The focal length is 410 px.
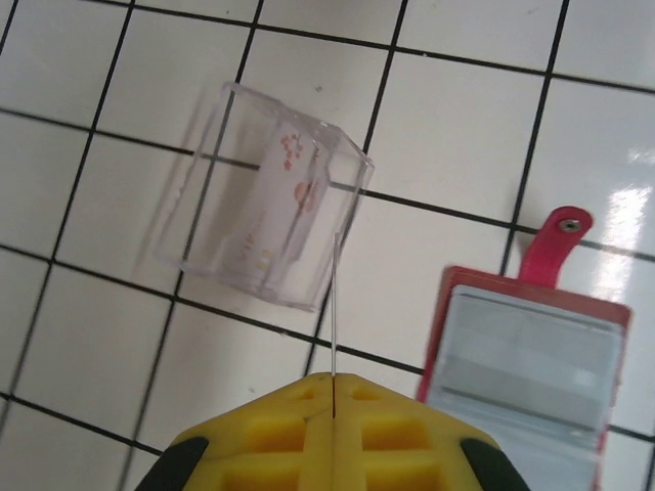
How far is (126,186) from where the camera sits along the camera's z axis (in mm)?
287

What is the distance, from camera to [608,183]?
0.240m

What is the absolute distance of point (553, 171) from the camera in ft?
0.807

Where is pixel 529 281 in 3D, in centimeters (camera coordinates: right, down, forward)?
(12.2, 2.0, 24.0)

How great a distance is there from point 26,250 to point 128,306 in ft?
0.308

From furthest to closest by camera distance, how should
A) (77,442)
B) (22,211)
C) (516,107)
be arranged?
1. (22,211)
2. (77,442)
3. (516,107)

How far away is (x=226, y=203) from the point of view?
0.901ft

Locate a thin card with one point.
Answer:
(334, 307)

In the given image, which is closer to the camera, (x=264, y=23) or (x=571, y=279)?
(x=571, y=279)

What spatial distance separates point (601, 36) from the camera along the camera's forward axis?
25.0 cm

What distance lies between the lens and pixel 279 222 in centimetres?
24.2

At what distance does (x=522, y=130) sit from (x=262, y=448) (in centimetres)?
25.0

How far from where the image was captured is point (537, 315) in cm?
23.3

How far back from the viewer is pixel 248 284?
0.231 m

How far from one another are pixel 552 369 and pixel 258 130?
0.235m

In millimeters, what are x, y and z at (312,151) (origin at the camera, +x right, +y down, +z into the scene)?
(-8, -61, 257)

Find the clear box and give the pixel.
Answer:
[206, 215]

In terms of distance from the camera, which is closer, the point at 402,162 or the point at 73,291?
the point at 402,162

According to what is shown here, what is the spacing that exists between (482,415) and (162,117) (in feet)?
0.943
